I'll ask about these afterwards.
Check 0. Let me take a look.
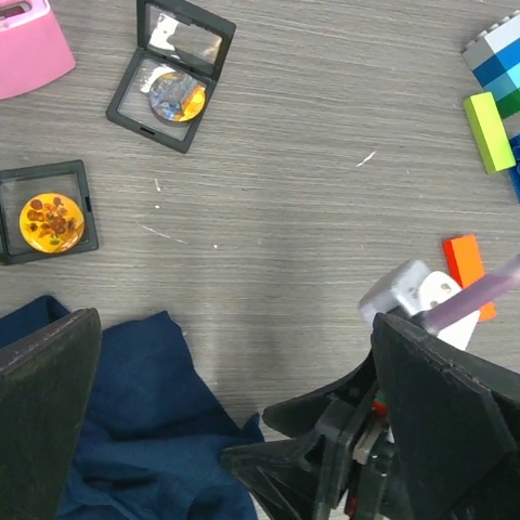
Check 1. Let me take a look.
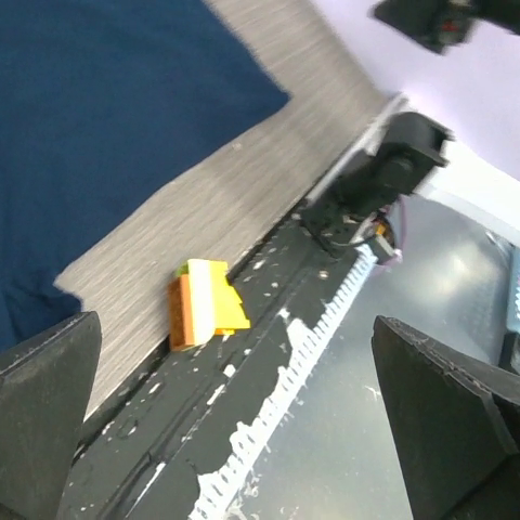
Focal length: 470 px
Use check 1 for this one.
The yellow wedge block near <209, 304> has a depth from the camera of 42.4 cm.
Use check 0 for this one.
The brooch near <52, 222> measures 4.5 cm across.
